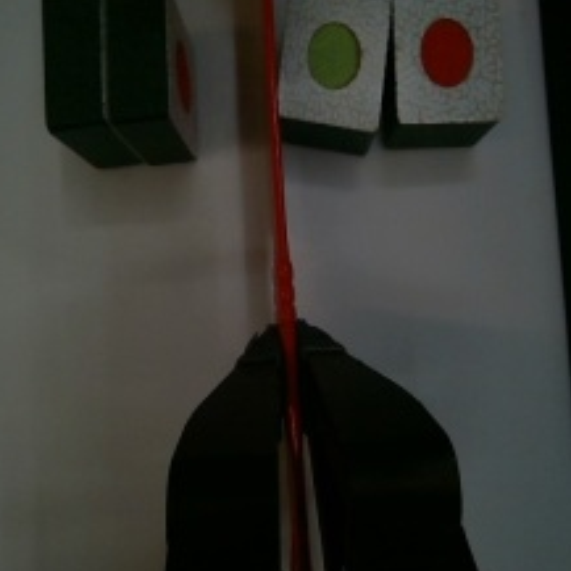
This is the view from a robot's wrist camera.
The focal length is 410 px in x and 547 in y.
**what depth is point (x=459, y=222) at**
roughly 0.140 meters

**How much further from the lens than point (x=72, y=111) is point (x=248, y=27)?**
roughly 0.029 meters

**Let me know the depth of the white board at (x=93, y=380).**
roughly 0.140 meters

